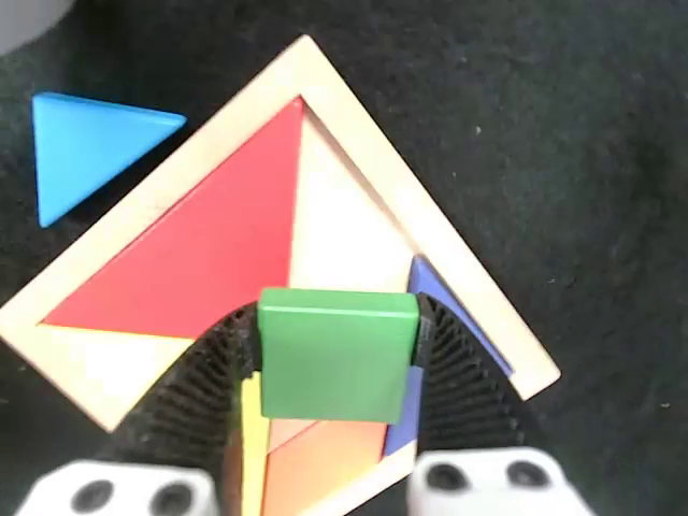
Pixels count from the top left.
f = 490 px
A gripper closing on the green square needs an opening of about 38 millimeters.
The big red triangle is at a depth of 137 millimeters.
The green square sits 123 millimeters from the camera.
